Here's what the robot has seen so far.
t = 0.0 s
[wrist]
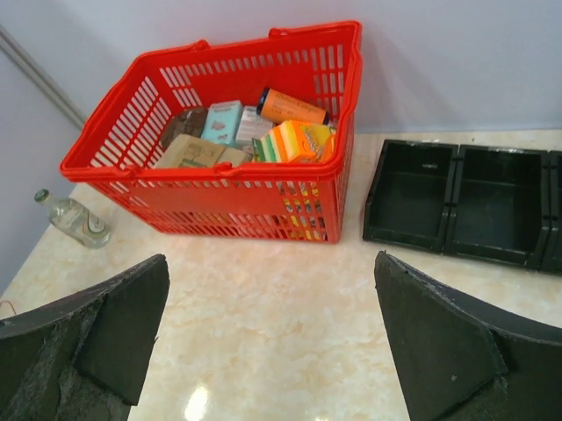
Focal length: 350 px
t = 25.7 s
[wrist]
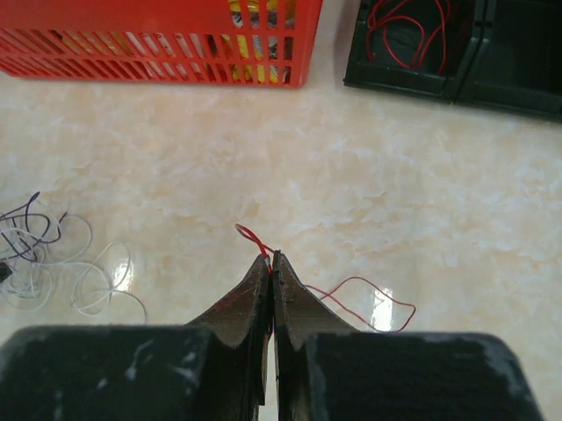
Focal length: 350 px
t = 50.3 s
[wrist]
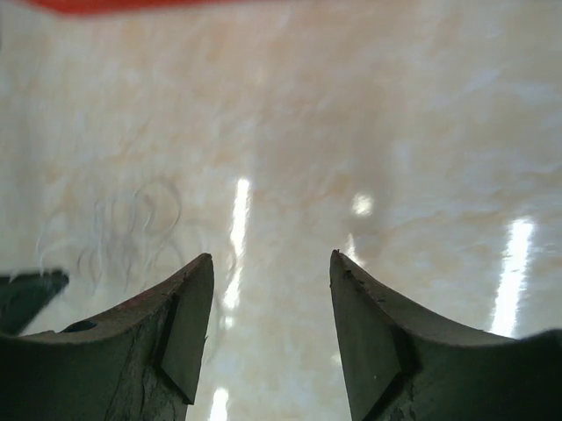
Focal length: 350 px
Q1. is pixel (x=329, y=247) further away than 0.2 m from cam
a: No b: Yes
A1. b: Yes

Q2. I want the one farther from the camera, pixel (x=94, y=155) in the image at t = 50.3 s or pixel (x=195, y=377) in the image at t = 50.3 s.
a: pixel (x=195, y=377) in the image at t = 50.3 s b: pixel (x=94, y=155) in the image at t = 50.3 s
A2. b: pixel (x=94, y=155) in the image at t = 50.3 s

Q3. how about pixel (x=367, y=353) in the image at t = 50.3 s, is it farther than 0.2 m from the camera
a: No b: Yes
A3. a: No

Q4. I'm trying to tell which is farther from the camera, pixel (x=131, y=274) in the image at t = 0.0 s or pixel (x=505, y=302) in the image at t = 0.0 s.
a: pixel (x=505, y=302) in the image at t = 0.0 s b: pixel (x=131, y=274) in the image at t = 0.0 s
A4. a: pixel (x=505, y=302) in the image at t = 0.0 s

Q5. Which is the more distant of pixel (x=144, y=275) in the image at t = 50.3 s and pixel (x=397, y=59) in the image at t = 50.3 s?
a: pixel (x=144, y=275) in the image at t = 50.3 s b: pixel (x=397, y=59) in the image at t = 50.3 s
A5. a: pixel (x=144, y=275) in the image at t = 50.3 s

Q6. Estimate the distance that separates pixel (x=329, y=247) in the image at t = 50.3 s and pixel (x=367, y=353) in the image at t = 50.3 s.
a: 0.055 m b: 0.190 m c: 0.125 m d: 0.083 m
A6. b: 0.190 m

